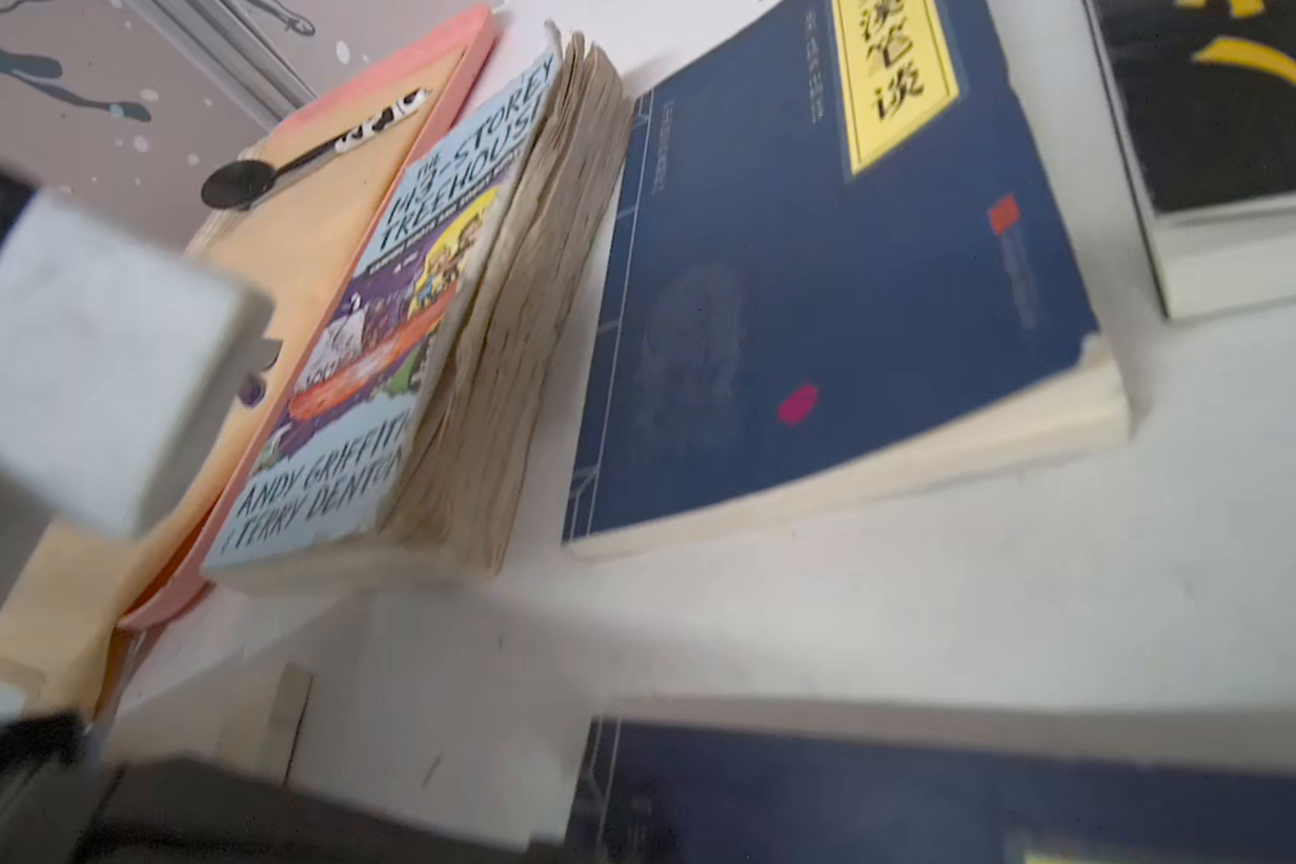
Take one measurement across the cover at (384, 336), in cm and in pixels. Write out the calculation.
True span ≈ 15.9 cm
Opposite edges: (286, 553), (494, 96)
Apparent span = √((494 - 286)² + (553 - 96)²) = 502 px
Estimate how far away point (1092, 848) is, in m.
0.081
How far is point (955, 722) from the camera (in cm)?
10.4
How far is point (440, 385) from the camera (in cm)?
17.7
